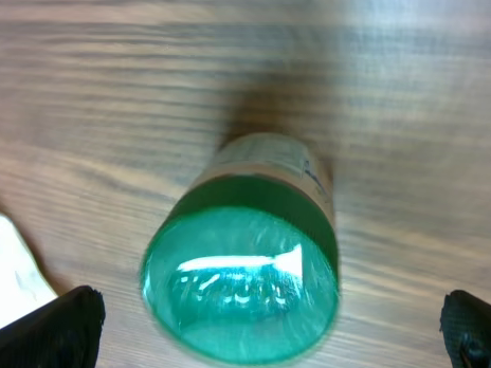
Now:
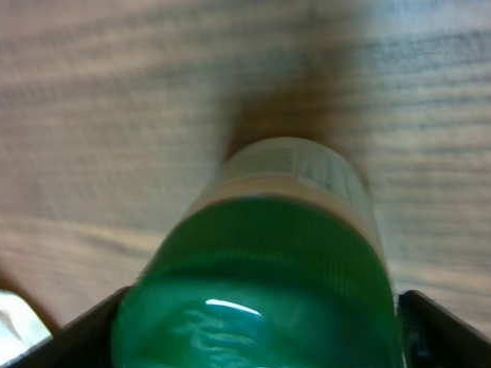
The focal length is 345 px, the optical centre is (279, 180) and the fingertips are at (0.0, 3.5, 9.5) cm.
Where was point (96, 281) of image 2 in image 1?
[83, 212]
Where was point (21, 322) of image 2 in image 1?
[6, 243]
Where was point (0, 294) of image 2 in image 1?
out of view
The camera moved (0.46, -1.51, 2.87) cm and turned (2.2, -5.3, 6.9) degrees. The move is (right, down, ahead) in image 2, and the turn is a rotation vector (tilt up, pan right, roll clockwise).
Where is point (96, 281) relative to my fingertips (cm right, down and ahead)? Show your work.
In image 1: (83, 212)
Lens distortion: small
Corrected for the turn = (83, 212) rotated by (-2.2, 5.3, -6.9) degrees = (128, 244)
Disparity in y = 244 − 281 = -37 px
Pixels from centre = 244 − 180 = 64 px
Depth = (focal length × move down − pixels from centre × move ahead) ÷ disparity = (345 × (-1.51) − 64 × 2.87) ÷ (-37) = (-520.95 − 183.68) ÷ (-37) = -704.63 ÷ (-37) = 19.0 cm
Right of the camera = (x − centre x) × depth ÷ focal length = (96 − 279) × 19.0 ÷ 345 = -10.1 cm
Down from the camera = (y − centre y) × depth ÷ focal length = (281 − 180) × 19.0 ÷ 345 = 5.6 cm
Offset = (right, down, depth) − fingertips = (-10.1, 5.6, 19.0) − (0.0, 3.5, 9.5) = (-10.1, 2.1, 9.5) cm
Between the fingers? no
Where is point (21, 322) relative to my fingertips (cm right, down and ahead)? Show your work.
In image 1: (6, 243)
Lens distortion: small
Corrected for the turn = (6, 243) rotated by (-2.2, 5.3, -6.9) degrees = (62, 281)
Disparity in x = 62 − 21 = 41 px
Pixels from centre = 62 − 279 = -217 px
Depth = (focal length × move right − pixels from centre × move ahead) ÷ disparity = (345 × 0.46 − (-217) × 2.87) ÷ 41 = (158.7 − (-622.79)) ÷ 41 = 781.49 ÷ 41 = 19.1 cm
Right of the camera ≈ -14.5 cm
Down from the camera ≈ 8.0 cm
Offset = (right, down, depth) − fingertips = (-14.5, 8.0, 19.1) − (0.0, 3.5, 9.5) = (-14.5, 4.5, 9.6) cm
Between the fingers? no
